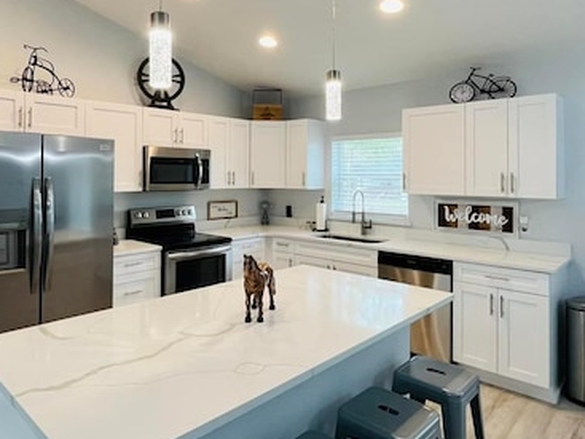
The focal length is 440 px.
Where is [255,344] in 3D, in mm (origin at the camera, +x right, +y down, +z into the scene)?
(-143, 449, 1633)

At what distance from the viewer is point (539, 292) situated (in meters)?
3.31

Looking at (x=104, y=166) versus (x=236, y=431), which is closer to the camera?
(x=236, y=431)

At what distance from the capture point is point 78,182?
2.96 metres

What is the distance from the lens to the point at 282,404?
1.73m

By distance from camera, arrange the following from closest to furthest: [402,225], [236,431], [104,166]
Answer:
[236,431]
[104,166]
[402,225]

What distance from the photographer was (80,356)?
1446 mm

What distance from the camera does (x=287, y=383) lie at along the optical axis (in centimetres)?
137

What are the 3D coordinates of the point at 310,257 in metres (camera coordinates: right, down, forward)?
(0.15, 0.38, 4.56)

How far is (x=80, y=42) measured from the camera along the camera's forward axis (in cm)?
367

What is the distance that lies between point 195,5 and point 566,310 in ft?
12.0

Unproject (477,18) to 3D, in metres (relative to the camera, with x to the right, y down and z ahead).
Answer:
(1.31, -1.45, 3.20)

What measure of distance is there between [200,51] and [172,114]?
775 mm

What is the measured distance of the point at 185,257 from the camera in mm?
3850

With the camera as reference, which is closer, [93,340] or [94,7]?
[93,340]

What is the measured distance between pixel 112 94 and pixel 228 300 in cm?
275

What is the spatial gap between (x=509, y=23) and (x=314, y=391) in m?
2.90

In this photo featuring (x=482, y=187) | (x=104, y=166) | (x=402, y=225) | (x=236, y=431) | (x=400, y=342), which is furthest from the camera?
(x=402, y=225)

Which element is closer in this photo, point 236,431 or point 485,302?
point 236,431

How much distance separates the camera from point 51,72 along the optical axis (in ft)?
11.2

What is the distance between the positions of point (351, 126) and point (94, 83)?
2669 millimetres

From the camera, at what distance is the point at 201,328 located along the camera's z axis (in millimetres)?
1777

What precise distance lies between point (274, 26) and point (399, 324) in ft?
9.03
